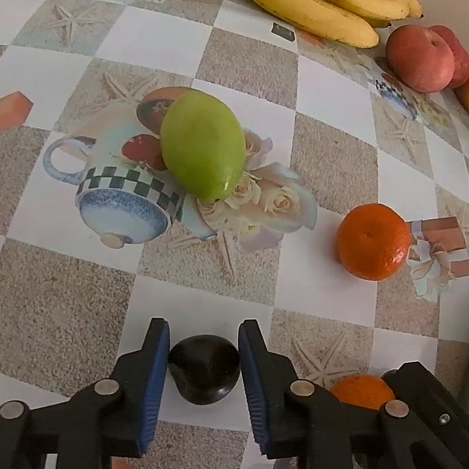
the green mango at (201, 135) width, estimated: 4.5 centimeters
